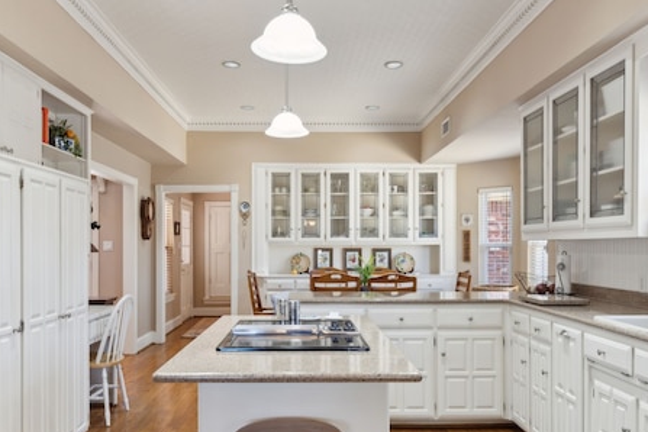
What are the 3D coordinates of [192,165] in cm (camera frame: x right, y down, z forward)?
(-174, -65, 651)

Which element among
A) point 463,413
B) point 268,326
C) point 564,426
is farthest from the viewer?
point 463,413

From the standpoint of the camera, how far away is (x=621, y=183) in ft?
9.04

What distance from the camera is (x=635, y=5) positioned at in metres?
2.42

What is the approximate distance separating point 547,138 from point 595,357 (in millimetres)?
1578

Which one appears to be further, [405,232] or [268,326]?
[405,232]

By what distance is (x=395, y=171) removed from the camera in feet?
21.6

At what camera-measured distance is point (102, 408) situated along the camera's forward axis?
3937mm

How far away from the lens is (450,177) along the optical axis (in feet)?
21.6

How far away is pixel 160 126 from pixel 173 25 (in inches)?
67.6

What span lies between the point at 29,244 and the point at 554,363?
2973 millimetres

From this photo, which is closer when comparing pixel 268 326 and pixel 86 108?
pixel 268 326

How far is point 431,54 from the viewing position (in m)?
4.34

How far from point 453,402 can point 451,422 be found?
0.60 ft

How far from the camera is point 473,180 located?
6654 millimetres

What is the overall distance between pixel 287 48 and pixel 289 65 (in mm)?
2616

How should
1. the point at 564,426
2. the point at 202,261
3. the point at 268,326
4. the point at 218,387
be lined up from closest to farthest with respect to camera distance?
the point at 218,387, the point at 268,326, the point at 564,426, the point at 202,261

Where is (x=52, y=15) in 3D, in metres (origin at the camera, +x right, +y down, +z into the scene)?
(-1.57, -1.16, 2.89)

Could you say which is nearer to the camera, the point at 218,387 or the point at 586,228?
the point at 218,387

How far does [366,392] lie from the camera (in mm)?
1787

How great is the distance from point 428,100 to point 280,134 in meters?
2.44

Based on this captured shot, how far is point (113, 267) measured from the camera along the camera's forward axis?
5.78 meters

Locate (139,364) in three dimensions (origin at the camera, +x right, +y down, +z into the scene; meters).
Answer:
(-2.04, 1.65, 5.31)
